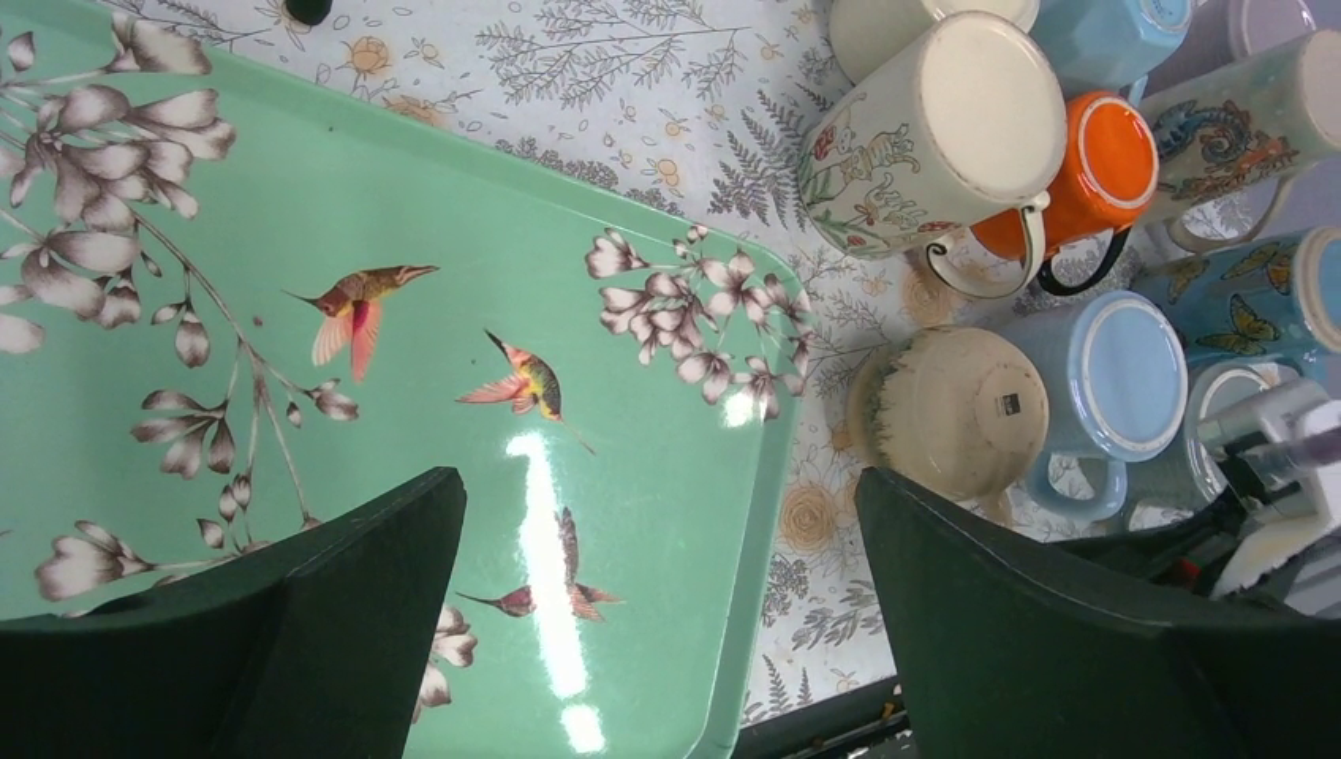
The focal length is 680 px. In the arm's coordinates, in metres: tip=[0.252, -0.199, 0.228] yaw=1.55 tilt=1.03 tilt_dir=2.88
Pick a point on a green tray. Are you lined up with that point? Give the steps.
Green tray: pixel (237, 206)
Going straight down, the gripper lands at: (513, 464)
Gap right in the image ≈ -0.129 m
Gap up in the image ≈ 0.117 m
Image right, in the arm's axes = (cos(yaw), sin(yaw)) = (cos(1.55), sin(1.55)) = (0.021, 1.000)
Image up, in the arm's axes = (-sin(yaw), cos(yaw)) = (-1.000, 0.021)
Move = gap right × image right + gap up × image up = -0.129 × (0.021, 1.000) + 0.117 × (-1.000, 0.021) = (-0.120, -0.127) m
Goal = tip + move = (0.252, -0.199) + (-0.120, -0.127) = (0.132, -0.326) m
Length of the move = √((-0.120)² + (-0.127)²) = 0.175 m
Lined up (within 0.02 m)? 0.175 ≥ 0.02, so no
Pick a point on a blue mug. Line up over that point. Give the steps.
Blue mug: pixel (1115, 372)
Going straight down, the gripper lands at: (513, 464)
Gap right in the image ≈ 0.331 m
Gap up in the image ≈ 0.054 m
Image right, in the arm's axes = (cos(yaw), sin(yaw)) = (cos(1.55), sin(1.55)) = (0.021, 1.000)
Image up, in the arm's axes = (-sin(yaw), cos(yaw)) = (-1.000, 0.021)
Move = gap right × image right + gap up × image up = 0.331 × (0.021, 1.000) + 0.054 × (-1.000, 0.021) = (-0.047, 0.332) m
Goal = tip + move = (0.252, -0.199) + (-0.047, 0.332) = (0.205, 0.133) m
Length of the move = √((-0.047)² + 0.332²) = 0.335 m
Already lined up (within 0.02 m)? 0.335 ≥ 0.02, so no
